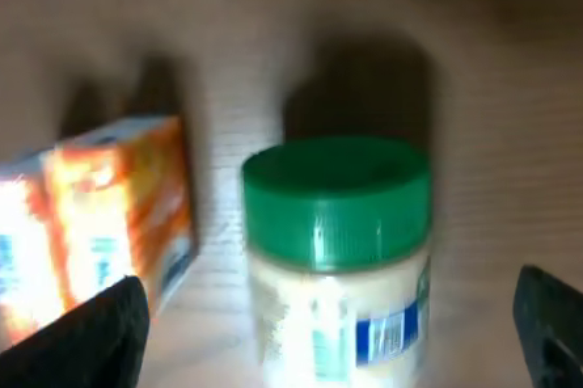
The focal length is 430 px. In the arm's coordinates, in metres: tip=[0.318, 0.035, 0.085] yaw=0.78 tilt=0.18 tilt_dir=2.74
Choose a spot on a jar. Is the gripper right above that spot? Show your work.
Jar: at (336, 247)
Going straight down, the gripper lands at: (329, 248)
Offset right in the picture ≈ 0.002 m
Offset up in the picture ≈ 0.001 m
Picture right, in the arm's axes = (cos(yaw), sin(yaw)) = (cos(0.78), sin(0.78)) = (0.711, 0.703)
Picture up, in the arm's axes = (-sin(yaw), cos(yaw)) = (-0.703, 0.711)
Move = offset right × picture right + offset up × picture up = 0.002 × (0.711, 0.703) + 0.001 × (-0.703, 0.711) = (0.001, 0.002) m
Target = tip + move = (0.318, 0.035) + (0.001, 0.002) = (0.319, 0.037) m
Length of the move = √(0.001² + 0.002²) = 0.002 m
Lined up (within 0.02 m)? 0.002 < 0.02, so yes
